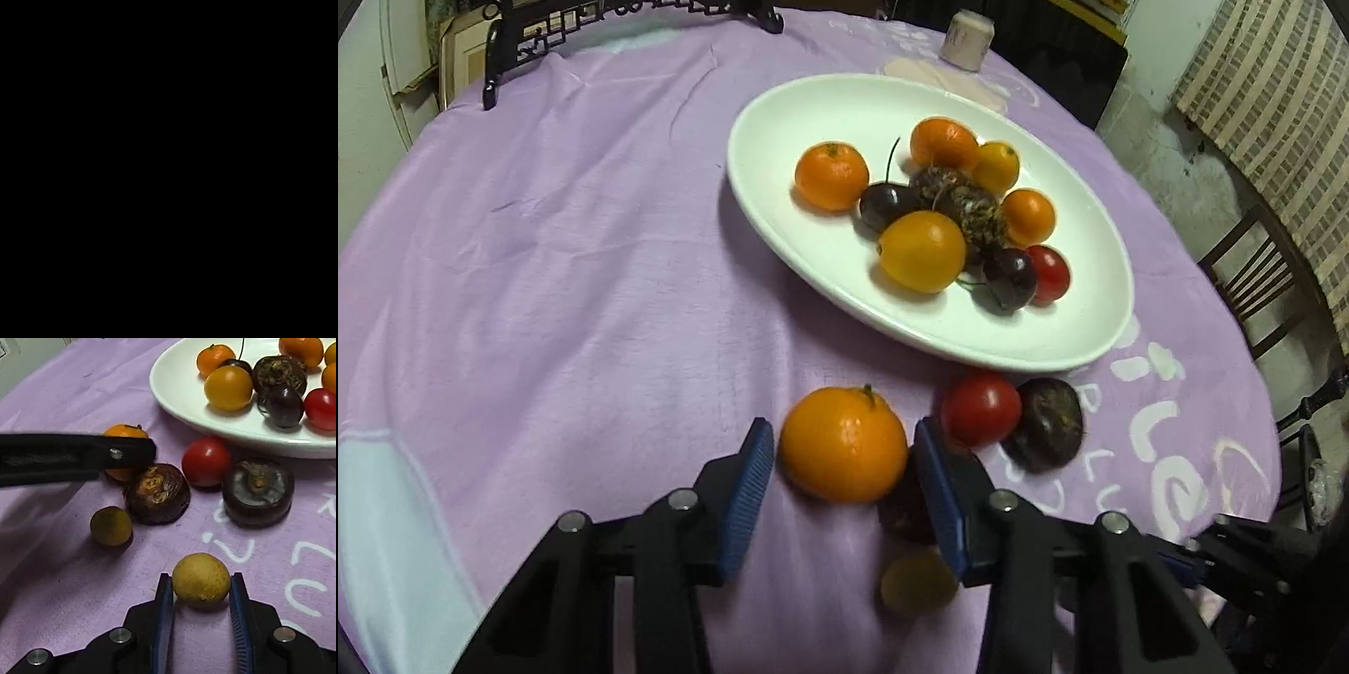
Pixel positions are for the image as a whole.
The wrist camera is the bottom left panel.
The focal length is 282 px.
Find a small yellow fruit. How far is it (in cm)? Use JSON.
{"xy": [200, 578], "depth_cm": 11.1}
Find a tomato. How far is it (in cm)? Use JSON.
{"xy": [205, 461], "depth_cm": 16.0}
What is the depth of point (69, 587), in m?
0.147
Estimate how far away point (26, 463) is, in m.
0.082
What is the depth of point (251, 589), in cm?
13.5
